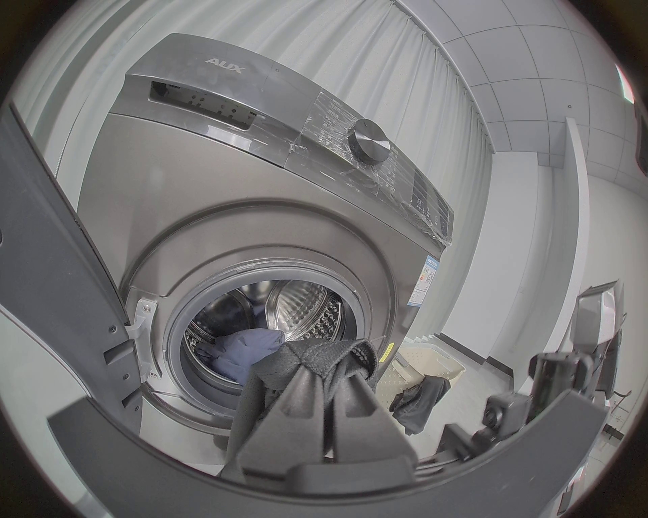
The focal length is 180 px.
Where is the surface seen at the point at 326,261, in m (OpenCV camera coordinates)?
(0.003, 0.004, 0.232)

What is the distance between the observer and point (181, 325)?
0.161 meters

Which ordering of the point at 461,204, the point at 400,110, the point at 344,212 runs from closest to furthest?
the point at 344,212 → the point at 400,110 → the point at 461,204

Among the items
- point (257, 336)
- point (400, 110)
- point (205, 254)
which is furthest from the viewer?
point (400, 110)

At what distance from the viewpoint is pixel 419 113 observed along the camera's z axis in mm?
871

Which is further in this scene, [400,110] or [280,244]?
[400,110]

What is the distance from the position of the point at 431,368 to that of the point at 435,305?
107.9 centimetres

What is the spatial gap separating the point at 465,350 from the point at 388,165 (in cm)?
248.5

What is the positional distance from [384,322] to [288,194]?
288 millimetres

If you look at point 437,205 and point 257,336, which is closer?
point 437,205

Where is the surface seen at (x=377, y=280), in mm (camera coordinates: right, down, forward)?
(87, 37, 279)

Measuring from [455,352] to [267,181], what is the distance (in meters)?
2.499

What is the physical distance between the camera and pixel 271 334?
462mm

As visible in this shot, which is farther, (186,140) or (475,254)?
(475,254)

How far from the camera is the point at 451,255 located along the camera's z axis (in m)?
1.509

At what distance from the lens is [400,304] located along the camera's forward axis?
0.321 m

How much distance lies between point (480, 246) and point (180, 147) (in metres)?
2.677

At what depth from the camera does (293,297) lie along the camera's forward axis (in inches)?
20.50

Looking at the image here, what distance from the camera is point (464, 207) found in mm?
1417

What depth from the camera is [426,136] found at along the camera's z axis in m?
0.950

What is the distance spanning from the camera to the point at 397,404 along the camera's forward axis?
19.21 inches

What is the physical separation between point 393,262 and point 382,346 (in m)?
0.195

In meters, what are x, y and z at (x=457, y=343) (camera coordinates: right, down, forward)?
(1.665, 1.067, 1.723)
